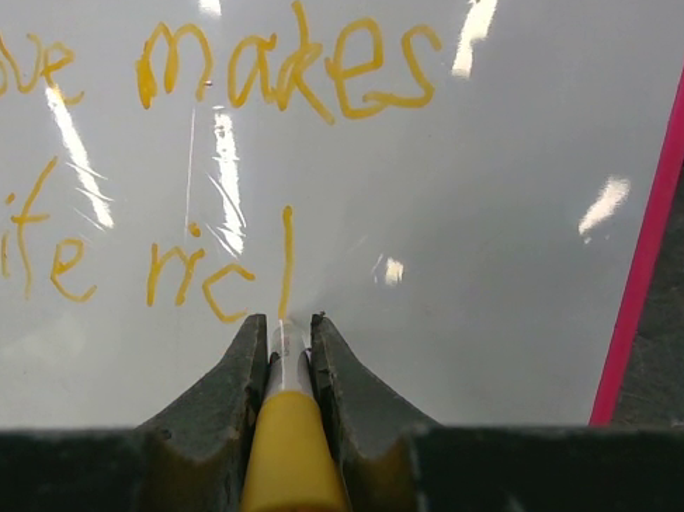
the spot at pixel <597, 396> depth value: 7.7 inches
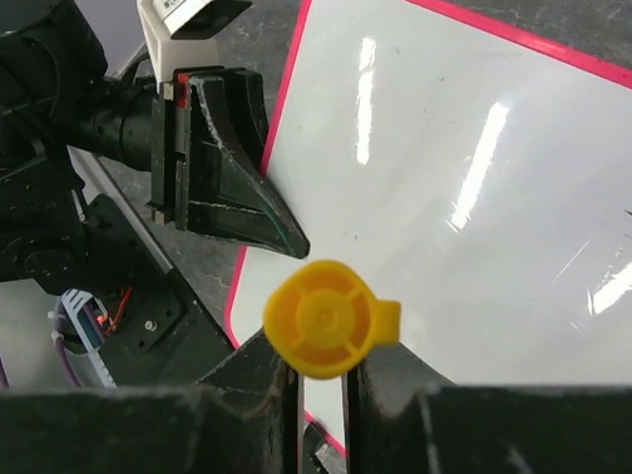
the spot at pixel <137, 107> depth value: 12.6 inches
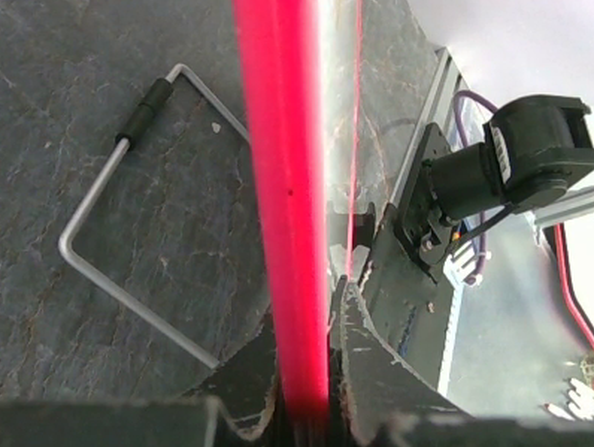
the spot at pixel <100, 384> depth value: 9.3 inches
